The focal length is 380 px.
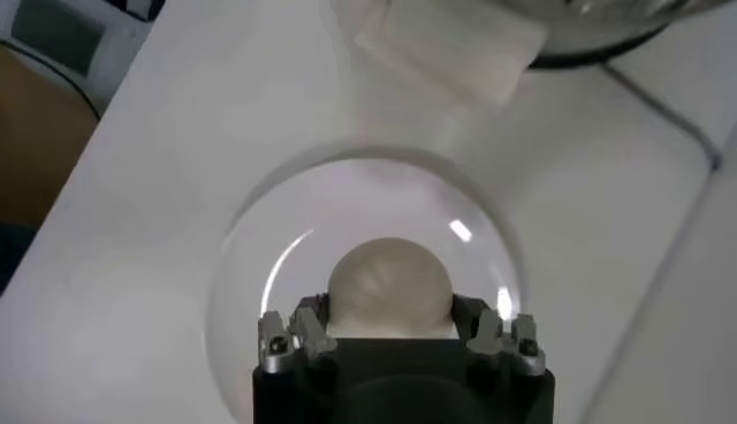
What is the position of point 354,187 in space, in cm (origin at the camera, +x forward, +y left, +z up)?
(37.2, 1.8, 2.8)

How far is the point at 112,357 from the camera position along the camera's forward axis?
1.210 feet

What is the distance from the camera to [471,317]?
0.200m

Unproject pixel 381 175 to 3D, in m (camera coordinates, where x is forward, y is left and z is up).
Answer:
(0.371, -0.009, 0.039)

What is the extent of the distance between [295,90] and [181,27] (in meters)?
0.122

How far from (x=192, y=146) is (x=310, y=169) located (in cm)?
12.0

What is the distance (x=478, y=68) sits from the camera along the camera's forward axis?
206 millimetres

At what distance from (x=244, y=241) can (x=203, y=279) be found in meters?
0.063

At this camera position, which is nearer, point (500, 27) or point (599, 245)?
point (500, 27)

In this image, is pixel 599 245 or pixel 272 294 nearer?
pixel 272 294

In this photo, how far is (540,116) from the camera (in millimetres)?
408

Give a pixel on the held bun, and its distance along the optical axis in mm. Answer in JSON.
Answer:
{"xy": [388, 285], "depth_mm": 233}

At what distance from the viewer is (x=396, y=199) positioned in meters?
0.381

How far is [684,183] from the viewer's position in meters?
0.429

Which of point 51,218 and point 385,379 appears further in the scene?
point 51,218

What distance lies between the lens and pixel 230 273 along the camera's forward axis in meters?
0.363

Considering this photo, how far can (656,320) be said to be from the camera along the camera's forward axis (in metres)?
0.414

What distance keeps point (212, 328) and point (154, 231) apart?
4.34 inches
